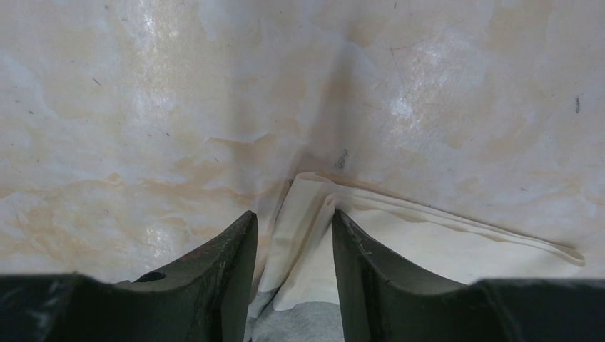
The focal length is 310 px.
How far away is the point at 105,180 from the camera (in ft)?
0.49

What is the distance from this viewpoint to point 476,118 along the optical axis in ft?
0.40

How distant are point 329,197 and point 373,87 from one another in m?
0.05

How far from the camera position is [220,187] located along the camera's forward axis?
5.82 inches

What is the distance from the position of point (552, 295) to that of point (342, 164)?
0.10m

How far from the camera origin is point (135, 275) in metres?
0.19

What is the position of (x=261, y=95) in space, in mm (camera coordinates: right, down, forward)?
(-16, -31, 121)

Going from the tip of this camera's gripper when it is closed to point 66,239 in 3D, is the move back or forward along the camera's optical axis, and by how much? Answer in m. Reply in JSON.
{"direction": "forward", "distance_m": 0.027}

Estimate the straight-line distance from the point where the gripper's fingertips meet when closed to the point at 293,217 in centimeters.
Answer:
0.3

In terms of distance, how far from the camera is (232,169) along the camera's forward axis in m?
0.14

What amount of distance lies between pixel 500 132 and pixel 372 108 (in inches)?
2.09

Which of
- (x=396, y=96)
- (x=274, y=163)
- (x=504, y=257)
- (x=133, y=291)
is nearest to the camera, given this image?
(x=133, y=291)

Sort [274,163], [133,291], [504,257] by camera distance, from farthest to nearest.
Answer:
[504,257], [274,163], [133,291]

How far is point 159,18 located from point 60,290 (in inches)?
4.12

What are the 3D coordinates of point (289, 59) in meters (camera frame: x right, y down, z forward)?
(-0.005, -0.042, 0.113)

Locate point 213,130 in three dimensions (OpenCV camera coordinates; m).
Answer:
(-0.038, -0.018, 0.131)

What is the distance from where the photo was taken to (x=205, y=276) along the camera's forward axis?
0.07 metres

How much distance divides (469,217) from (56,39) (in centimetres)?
19.0

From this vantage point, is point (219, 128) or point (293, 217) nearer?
point (219, 128)

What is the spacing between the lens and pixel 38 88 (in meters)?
0.13

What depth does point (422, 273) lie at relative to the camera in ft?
0.25

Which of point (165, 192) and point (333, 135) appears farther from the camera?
point (165, 192)

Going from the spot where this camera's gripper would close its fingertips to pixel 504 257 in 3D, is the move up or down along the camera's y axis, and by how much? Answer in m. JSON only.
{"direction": "down", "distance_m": 0.024}

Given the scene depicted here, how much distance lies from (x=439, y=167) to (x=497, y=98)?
3.5 cm

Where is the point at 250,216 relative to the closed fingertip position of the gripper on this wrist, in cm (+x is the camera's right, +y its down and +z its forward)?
(-1.8, -0.2, -2.0)

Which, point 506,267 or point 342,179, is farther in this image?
point 506,267

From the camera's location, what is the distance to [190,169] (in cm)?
14.3
